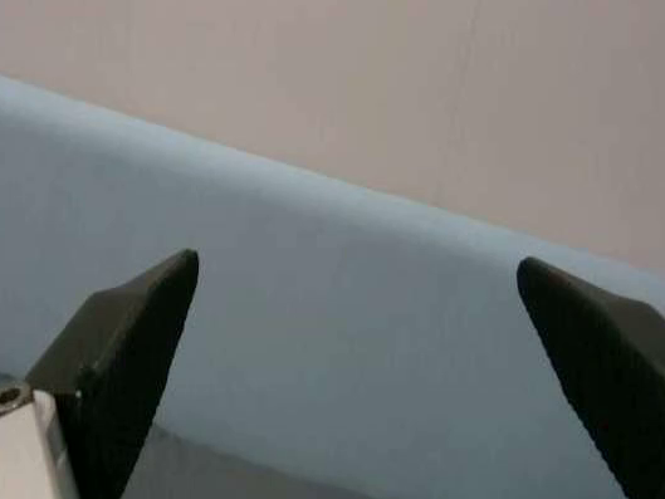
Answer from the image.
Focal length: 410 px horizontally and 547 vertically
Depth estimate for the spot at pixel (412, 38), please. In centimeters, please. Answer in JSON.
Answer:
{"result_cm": 67.6}
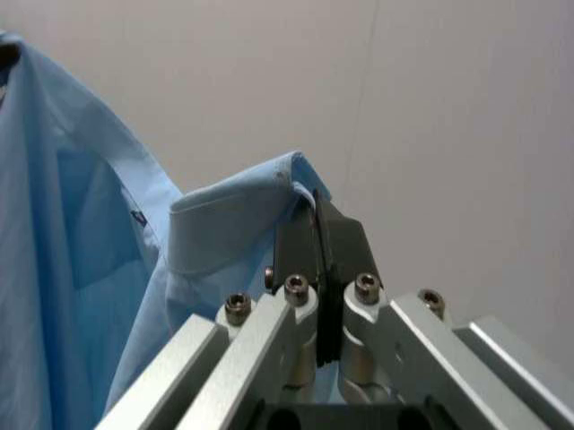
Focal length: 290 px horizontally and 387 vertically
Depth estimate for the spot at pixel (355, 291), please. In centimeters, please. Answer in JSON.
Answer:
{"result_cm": 8.9}
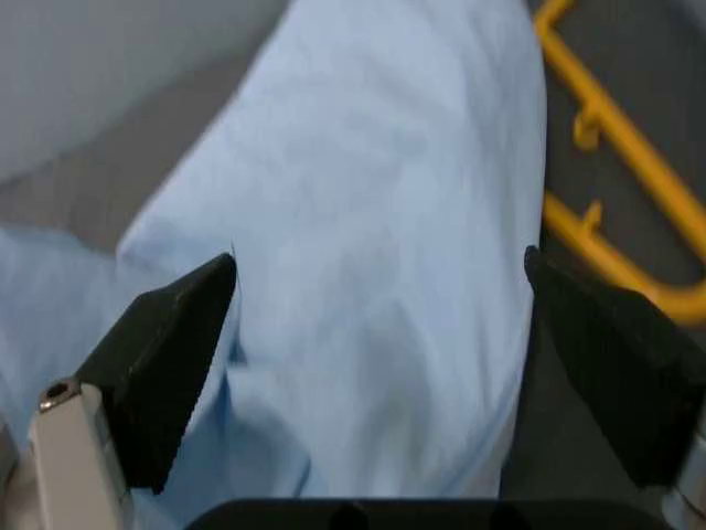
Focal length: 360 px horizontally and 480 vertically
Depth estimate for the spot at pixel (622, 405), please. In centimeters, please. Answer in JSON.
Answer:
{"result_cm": 7.9}
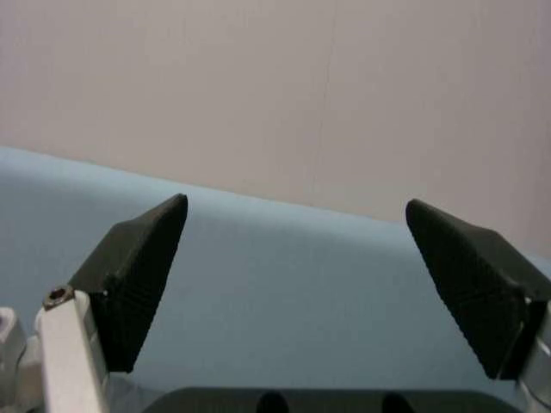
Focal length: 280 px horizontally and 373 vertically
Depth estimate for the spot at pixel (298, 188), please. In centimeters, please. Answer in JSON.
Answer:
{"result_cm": 73.6}
